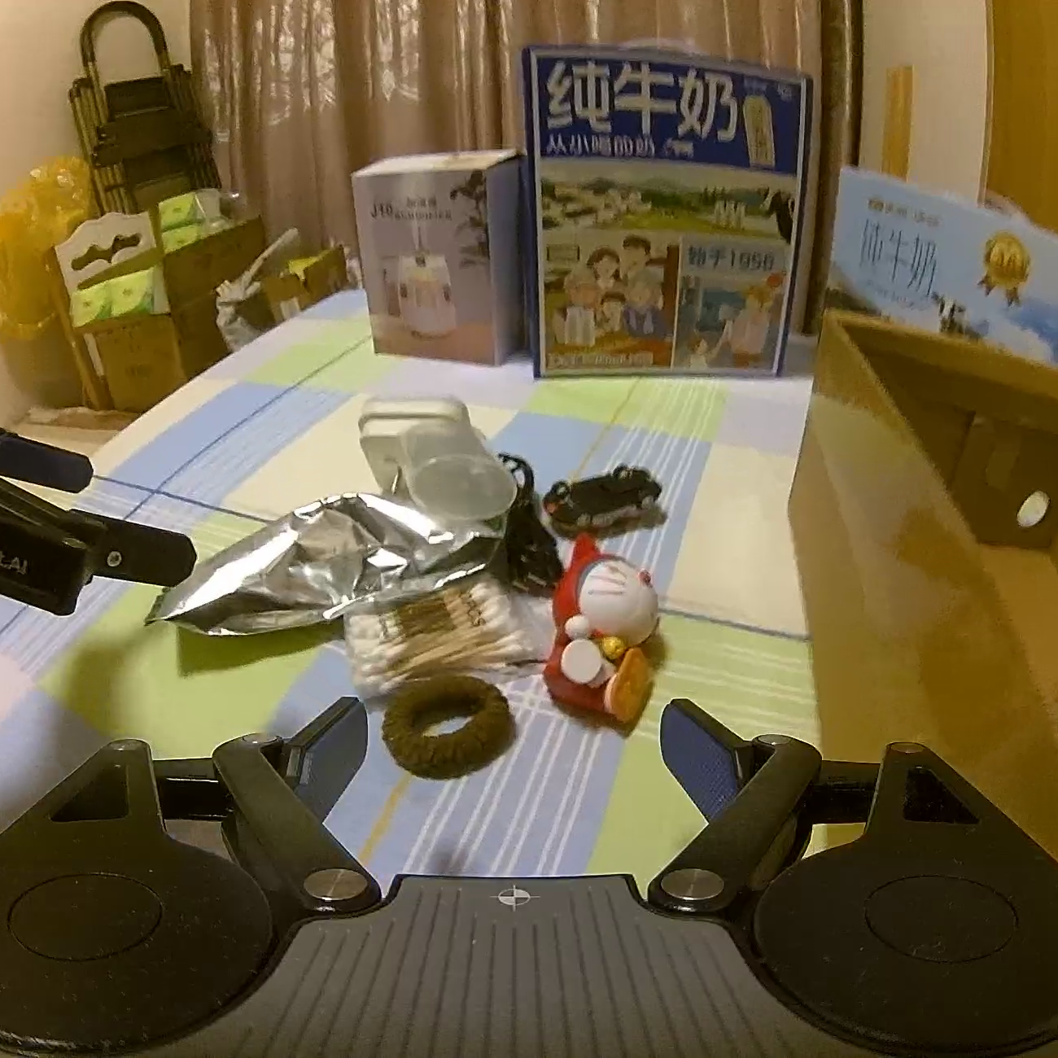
With sorted(objs, key=lambda o: -o.x), would the box at column 982, row 630 appear before or after a detection at the image's centre column? Before.
If the box at column 982, row 630 were pushed to the left in the image, would it end up nearer the photo's centre? Yes.
